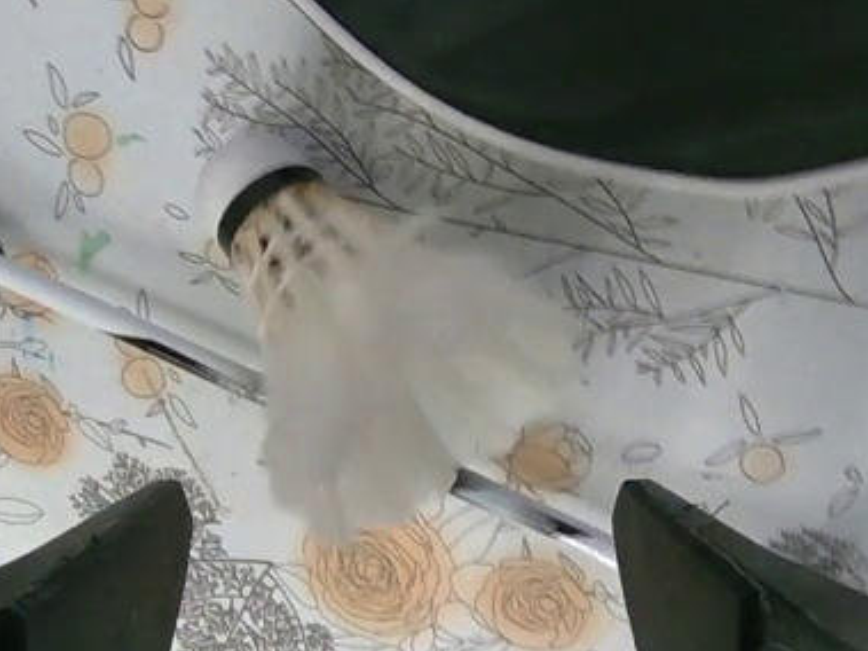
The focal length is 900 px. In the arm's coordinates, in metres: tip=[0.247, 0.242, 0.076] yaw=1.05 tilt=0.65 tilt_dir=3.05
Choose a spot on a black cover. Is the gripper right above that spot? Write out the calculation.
Black cover: pixel (724, 3)
Where the gripper would land: (481, 397)
Offset right in the picture: about 0.047 m
Offset up in the picture: about 0.081 m
Picture right, in the arm's axes = (cos(yaw), sin(yaw)) = (cos(1.05), sin(1.05)) = (0.498, 0.867)
Picture up, in the arm's axes = (-sin(yaw), cos(yaw)) = (-0.867, 0.498)
Move = offset right * picture right + offset up * picture up = 0.047 * (0.498, 0.867) + 0.081 * (-0.867, 0.498) = (-0.047, 0.081) m
New position = tip + move = (0.247, 0.242) + (-0.047, 0.081) = (0.200, 0.323) m
Distance to move = sqrt((-0.047)^2 + 0.081^2) = 0.094 m
Lined up (within 0.02 m)? 0.094 >= 0.02, so no
